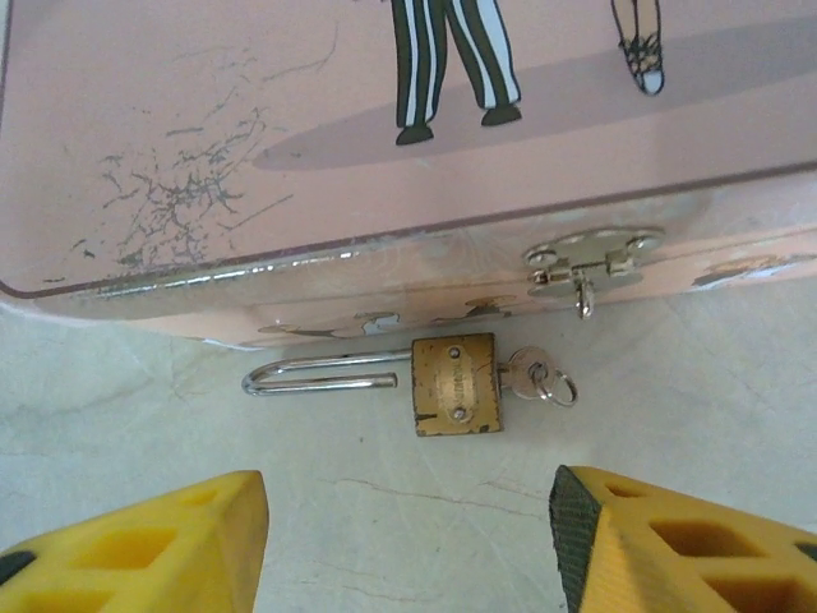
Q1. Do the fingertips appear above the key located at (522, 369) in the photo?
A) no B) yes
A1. A

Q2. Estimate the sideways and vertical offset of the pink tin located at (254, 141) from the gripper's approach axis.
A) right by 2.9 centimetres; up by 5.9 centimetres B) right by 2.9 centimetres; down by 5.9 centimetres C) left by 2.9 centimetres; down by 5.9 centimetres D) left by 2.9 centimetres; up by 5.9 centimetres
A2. D

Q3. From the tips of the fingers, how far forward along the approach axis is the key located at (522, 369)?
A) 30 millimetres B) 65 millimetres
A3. B

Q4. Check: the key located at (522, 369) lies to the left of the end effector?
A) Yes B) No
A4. B

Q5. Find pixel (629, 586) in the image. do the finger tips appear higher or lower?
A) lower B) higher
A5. B

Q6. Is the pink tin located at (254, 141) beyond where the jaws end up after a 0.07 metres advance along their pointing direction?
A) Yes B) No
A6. B

